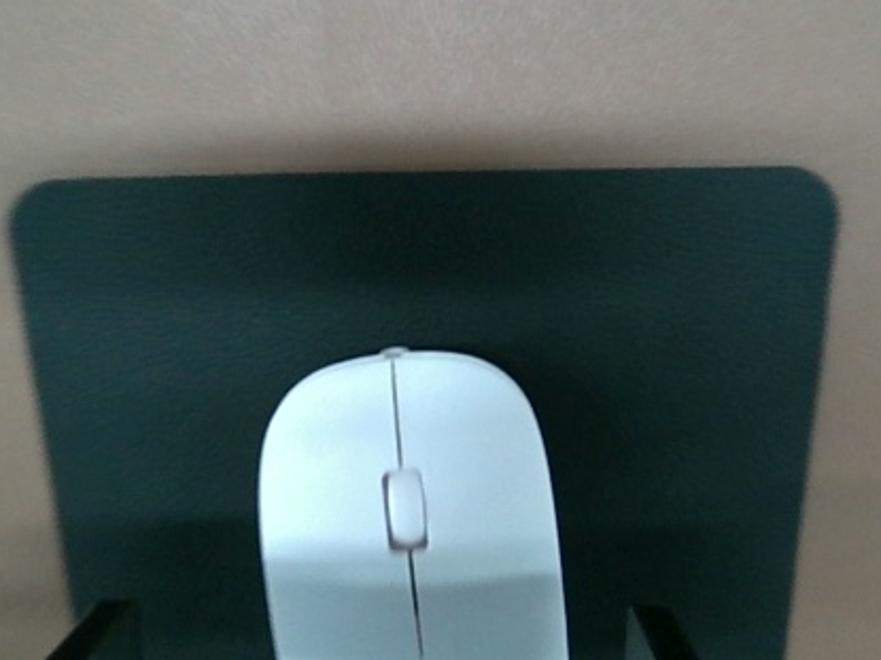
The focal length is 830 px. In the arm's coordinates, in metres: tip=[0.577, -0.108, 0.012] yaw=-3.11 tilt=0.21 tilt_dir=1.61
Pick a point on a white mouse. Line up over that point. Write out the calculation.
White mouse: pixel (412, 591)
Going straight down, the gripper lands at: (387, 606)
Gap right in the picture ≈ 0.005 m
Gap up in the picture ≈ 0.003 m
Picture right, in the arm's axes = (cos(yaw), sin(yaw)) = (cos(-3.11), sin(-3.11)) = (-1.000, -0.032)
Picture up, in the arm's axes = (-sin(yaw), cos(yaw)) = (0.032, -1.000)
Move = gap right × picture right + gap up × picture up = 0.005 × (-1.000, -0.032) + 0.003 × (0.032, -1.000) = (-0.005, -0.003) m
Goal = tip + move = (0.577, -0.108) + (-0.005, -0.003) = (0.572, -0.111) m
Length of the move = √((-0.005)² + (-0.003)²) = 0.006 m
Lined up before moving (within 0.02 m)? 0.006 < 0.02, so yes
